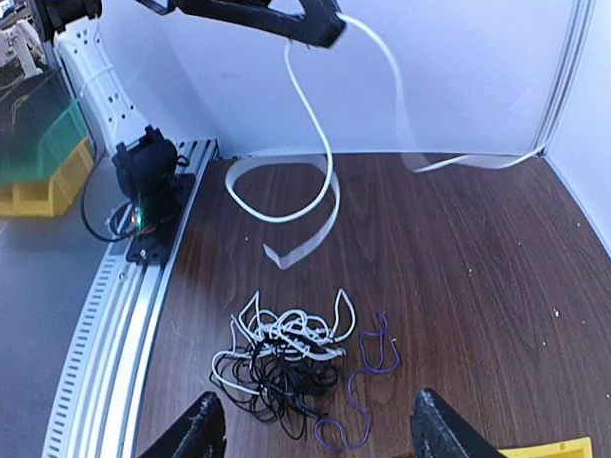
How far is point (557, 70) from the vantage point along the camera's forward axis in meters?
0.51

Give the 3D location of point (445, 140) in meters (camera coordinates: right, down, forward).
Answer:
(0.294, -0.187, 0.657)

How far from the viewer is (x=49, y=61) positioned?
0.47m

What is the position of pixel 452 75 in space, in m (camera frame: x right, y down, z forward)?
(0.274, -0.288, 0.550)

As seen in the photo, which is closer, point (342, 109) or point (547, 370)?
point (547, 370)

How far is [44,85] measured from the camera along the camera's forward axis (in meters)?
0.44

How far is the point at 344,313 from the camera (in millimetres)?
395

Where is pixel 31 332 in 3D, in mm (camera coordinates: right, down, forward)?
(-407, 153, 373)

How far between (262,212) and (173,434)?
1.508 ft

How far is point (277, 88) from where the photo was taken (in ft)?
1.93

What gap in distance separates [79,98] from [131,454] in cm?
63.1

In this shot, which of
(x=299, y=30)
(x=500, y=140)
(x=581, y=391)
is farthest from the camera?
(x=500, y=140)

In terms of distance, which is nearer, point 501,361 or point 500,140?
point 501,361

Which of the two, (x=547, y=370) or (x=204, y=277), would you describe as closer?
(x=547, y=370)

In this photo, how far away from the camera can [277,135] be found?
0.66 m

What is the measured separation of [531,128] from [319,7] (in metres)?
0.72

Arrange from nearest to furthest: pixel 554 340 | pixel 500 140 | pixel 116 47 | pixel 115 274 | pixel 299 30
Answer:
pixel 299 30 → pixel 554 340 → pixel 115 274 → pixel 116 47 → pixel 500 140

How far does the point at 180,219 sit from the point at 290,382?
31.6cm

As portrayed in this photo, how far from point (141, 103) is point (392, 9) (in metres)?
0.50

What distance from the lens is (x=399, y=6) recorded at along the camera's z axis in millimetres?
464

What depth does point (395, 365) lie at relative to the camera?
34.2cm

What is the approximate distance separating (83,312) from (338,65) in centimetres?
57.0

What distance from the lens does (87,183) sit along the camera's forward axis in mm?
600
